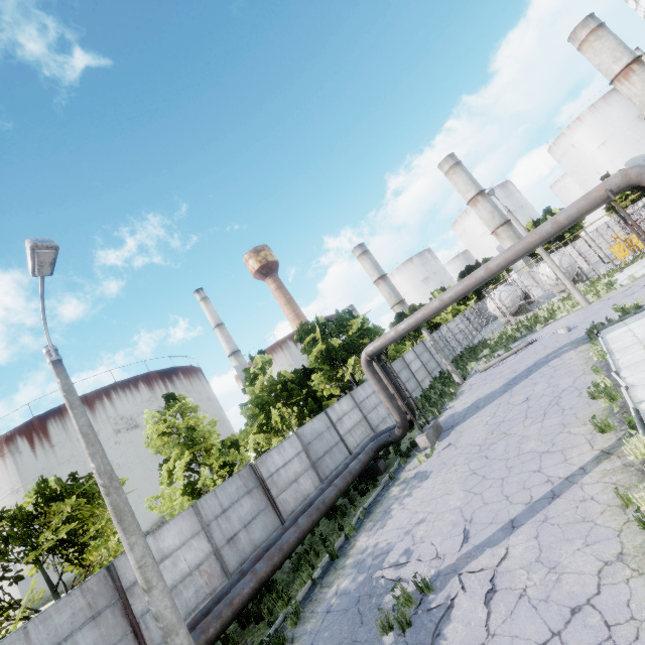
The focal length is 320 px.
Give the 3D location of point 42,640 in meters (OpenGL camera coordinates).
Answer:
(-7.19, -8.17, -8.29)

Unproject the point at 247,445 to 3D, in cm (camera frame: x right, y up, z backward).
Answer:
(-457, -751, -1961)

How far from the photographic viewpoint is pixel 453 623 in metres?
5.63

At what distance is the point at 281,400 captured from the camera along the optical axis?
68.7 feet

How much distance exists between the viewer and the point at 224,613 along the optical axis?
8594 millimetres

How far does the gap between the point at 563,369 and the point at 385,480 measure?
29.5 ft

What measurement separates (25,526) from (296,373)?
17659mm

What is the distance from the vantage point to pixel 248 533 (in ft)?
42.2

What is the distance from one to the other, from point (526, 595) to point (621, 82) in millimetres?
104153

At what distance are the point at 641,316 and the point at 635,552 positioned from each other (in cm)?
1344

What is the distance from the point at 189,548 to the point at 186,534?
46cm

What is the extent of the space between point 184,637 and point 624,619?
741cm

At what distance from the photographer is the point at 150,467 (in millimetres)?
65750

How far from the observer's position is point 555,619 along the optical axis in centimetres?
473

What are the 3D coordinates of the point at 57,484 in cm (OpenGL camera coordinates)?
(-966, -591, -1178)

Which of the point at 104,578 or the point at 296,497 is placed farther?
the point at 296,497

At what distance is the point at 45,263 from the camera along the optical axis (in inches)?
268

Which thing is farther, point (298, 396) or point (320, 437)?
point (298, 396)

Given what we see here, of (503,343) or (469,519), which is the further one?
(503,343)

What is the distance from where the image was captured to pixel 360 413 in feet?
68.7

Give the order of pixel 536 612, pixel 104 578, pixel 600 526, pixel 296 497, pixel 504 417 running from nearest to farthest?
pixel 536 612 → pixel 600 526 → pixel 104 578 → pixel 504 417 → pixel 296 497

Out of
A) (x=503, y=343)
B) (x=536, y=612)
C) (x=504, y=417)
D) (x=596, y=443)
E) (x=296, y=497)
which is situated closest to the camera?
(x=536, y=612)

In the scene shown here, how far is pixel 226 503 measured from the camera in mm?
12945
